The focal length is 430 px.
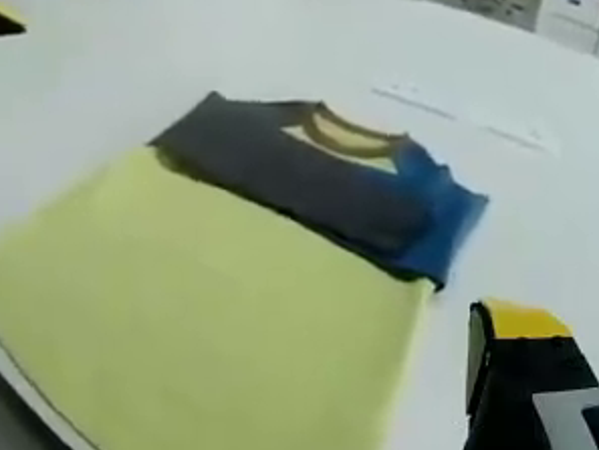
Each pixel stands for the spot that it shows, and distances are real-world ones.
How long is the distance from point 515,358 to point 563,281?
34.8 centimetres

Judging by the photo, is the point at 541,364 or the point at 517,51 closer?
the point at 541,364

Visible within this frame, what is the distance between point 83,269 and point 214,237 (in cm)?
11.8

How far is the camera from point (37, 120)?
18.78 inches

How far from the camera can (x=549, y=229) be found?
41.8 centimetres

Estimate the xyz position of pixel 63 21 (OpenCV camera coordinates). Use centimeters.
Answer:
(-51.1, -43.2, 75.0)

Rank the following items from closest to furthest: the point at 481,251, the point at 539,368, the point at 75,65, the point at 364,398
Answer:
the point at 539,368 < the point at 364,398 < the point at 481,251 < the point at 75,65

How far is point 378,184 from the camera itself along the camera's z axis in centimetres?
44.2

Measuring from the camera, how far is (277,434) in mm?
259

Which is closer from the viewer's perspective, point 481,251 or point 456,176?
point 481,251

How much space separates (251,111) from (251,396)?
365 millimetres

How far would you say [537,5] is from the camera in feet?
6.196

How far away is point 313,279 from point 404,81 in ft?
1.361

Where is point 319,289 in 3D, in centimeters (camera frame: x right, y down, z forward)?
(1.7, 5.3, 34.8)

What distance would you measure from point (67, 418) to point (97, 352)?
0.192ft

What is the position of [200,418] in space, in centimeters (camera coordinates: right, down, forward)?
(-5.8, 13.2, 26.0)

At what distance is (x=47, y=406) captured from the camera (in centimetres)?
24.2

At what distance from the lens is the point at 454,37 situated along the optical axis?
0.811 metres

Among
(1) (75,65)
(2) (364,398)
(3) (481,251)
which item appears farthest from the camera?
(1) (75,65)

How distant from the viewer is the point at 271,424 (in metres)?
0.263

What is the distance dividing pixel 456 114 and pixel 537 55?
1.417 ft

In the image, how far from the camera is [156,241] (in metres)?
0.363
